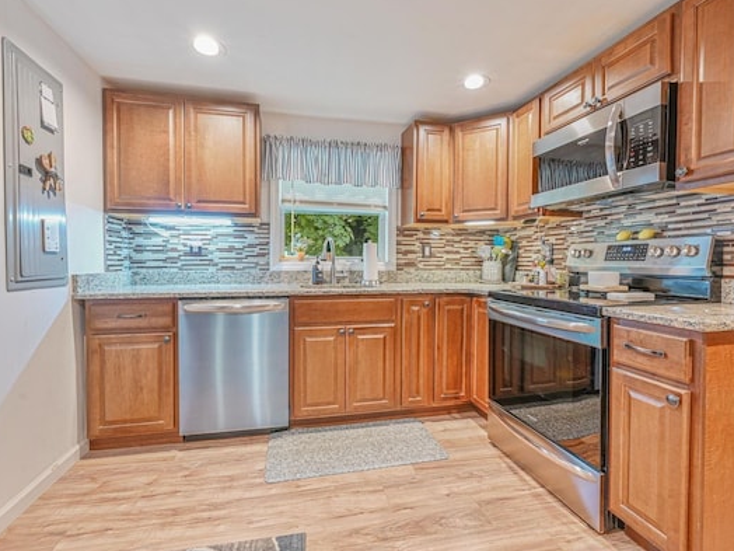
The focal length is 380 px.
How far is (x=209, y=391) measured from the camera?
7.63ft

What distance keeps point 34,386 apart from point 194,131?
171 centimetres

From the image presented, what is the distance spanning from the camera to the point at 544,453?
1.85 metres

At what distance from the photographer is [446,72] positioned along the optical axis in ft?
7.50

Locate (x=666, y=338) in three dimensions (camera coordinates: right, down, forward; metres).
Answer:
(1.03, 0.21, 1.31)

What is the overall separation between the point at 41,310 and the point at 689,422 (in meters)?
2.70

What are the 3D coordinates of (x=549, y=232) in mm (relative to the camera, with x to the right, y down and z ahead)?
(1368, -329, 2826)

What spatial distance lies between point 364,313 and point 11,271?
1791 mm

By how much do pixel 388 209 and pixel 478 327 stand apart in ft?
4.09

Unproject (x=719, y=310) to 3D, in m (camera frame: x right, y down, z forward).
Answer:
(1.33, 0.13, 1.43)

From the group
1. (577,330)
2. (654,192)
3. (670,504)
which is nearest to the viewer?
(670,504)

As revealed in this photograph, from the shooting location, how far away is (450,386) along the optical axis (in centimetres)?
272

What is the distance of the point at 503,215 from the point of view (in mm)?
2807

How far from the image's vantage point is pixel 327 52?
2078 mm

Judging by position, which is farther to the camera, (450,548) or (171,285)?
(171,285)

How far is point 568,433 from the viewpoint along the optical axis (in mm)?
1741

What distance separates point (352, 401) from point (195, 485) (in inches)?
39.9

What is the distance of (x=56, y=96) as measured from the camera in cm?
192

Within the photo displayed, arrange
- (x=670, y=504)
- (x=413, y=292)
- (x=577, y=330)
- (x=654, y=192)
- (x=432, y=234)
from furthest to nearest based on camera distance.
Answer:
(x=432, y=234)
(x=413, y=292)
(x=654, y=192)
(x=577, y=330)
(x=670, y=504)

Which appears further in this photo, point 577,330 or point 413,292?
point 413,292

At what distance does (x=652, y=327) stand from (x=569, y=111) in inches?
55.1

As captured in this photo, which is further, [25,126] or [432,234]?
[432,234]

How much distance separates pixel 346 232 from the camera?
126 inches
